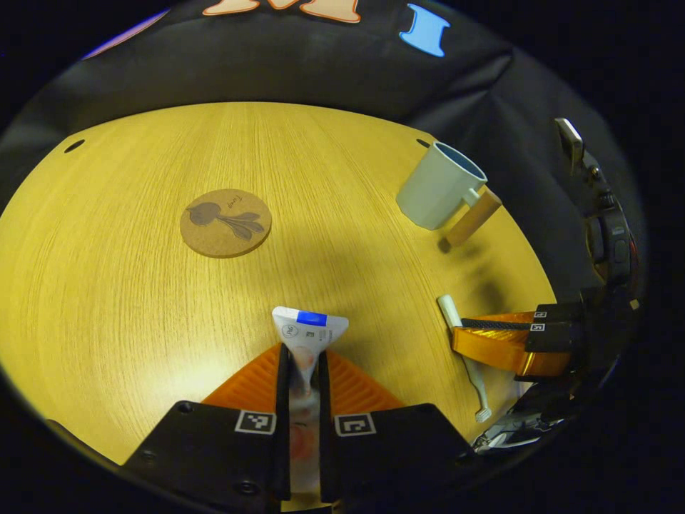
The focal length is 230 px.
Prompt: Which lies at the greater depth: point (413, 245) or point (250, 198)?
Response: point (413, 245)

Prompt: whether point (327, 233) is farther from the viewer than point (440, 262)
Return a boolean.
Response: false

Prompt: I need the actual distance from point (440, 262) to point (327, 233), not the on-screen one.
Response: 14.4 cm

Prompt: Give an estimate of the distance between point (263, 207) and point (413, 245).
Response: 17.4 cm

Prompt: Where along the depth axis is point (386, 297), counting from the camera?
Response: 20.7 cm

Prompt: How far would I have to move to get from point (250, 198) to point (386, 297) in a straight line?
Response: 17.6 cm

